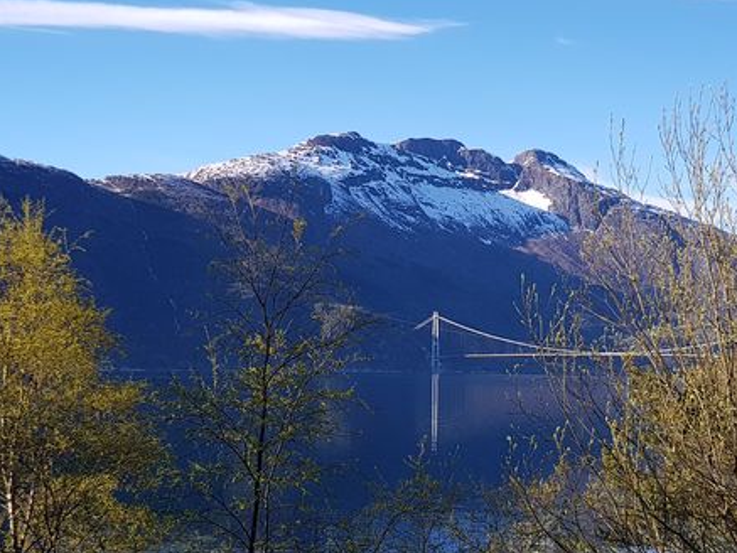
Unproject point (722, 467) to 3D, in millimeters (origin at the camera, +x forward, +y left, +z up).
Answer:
(5887, -1929, -1042)

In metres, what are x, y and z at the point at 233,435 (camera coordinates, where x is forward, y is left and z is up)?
(10.46, 1.29, -1.53)

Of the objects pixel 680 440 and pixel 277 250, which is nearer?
pixel 680 440

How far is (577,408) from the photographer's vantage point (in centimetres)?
740

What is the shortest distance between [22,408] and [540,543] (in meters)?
6.42

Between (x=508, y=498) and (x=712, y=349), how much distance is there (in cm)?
835

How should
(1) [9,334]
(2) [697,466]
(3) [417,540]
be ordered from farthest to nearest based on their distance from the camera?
1. (1) [9,334]
2. (3) [417,540]
3. (2) [697,466]

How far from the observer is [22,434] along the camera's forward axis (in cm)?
1281

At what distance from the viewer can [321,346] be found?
35.2 ft

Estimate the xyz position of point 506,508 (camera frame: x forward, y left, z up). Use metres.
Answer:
(12.69, -1.62, -2.72)

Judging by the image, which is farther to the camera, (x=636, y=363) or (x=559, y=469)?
(x=559, y=469)

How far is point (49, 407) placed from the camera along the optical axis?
550 inches

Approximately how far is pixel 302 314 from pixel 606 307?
475 centimetres

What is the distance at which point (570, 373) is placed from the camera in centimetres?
701

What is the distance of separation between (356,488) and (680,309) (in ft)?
141

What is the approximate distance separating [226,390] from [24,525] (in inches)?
178

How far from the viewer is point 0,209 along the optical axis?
17351 millimetres

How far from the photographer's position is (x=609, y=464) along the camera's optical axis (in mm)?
6934

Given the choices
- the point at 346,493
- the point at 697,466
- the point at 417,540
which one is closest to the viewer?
the point at 697,466

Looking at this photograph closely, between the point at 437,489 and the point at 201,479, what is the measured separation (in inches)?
102

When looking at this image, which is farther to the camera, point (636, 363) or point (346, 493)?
point (346, 493)

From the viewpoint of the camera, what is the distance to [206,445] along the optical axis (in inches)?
464

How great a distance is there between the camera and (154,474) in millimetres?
13753
